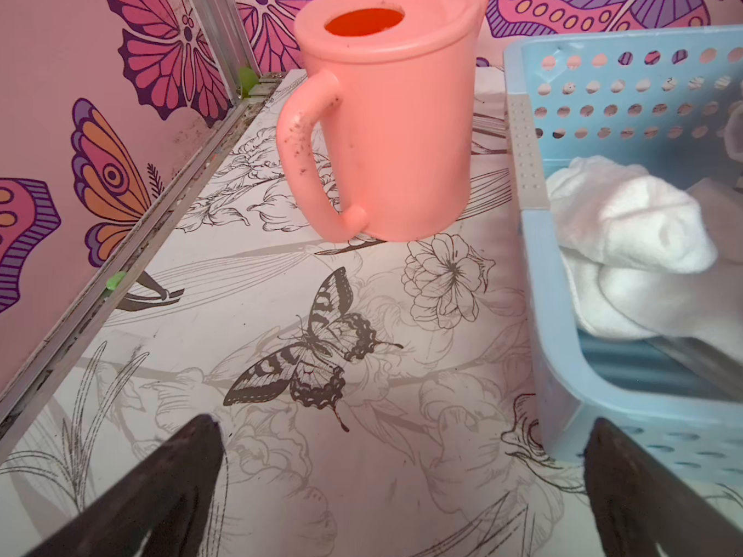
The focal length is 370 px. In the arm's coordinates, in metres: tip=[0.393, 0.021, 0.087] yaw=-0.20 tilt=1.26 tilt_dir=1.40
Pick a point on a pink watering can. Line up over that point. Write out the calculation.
Pink watering can: pixel (388, 124)
Where the gripper would land: (419, 507)
Error right in the image ≈ -0.006 m
Error up in the image ≈ 0.129 m
Image right, in the arm's axes = (cos(yaw), sin(yaw)) = (cos(-0.20), sin(-0.20)) = (0.980, -0.199)
Image up, in the arm's axes = (-sin(yaw), cos(yaw)) = (0.199, 0.980)
Move = error right × image right + error up × image up = -0.006 × (0.980, -0.199) + 0.129 × (0.199, 0.980) = (0.020, 0.128) m
New position = tip + move = (0.393, 0.021) + (0.020, 0.128) = (0.413, 0.149) m
Distance to move = √(0.020² + 0.128²) = 0.130 m
Lined up before moving (within 0.02 m)? 0.130 ≥ 0.02, so no
